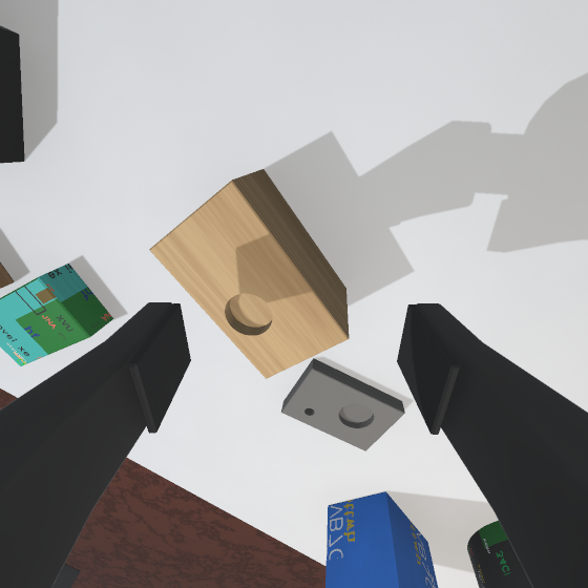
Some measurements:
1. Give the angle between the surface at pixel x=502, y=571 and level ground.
90°
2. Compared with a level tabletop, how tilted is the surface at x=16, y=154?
90°
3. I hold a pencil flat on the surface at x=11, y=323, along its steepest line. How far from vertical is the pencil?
90°
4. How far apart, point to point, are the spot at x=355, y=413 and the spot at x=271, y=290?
0.12 meters
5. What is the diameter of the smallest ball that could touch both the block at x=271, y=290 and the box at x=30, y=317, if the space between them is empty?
0.09 meters
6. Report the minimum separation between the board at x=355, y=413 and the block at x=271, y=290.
0.03 meters
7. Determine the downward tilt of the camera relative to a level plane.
62°
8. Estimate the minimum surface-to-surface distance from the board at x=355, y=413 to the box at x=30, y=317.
0.12 meters
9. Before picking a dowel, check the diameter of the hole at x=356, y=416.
0.02 meters
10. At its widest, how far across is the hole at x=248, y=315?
0.02 meters
